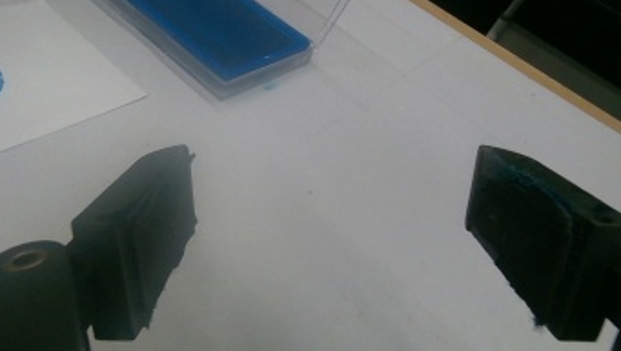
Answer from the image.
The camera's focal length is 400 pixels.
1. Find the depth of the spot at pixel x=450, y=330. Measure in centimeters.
Roughly 18.1 centimeters.
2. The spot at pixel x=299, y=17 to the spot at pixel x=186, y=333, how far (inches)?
Roughly 10.5 inches.
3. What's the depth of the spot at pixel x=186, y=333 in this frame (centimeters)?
Roughly 14.3 centimeters.
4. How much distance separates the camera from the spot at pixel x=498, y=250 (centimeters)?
Roughly 9.0 centimeters.
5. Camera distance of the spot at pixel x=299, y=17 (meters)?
Roughly 0.328 meters.
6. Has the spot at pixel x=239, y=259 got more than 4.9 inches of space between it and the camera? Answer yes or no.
Yes.
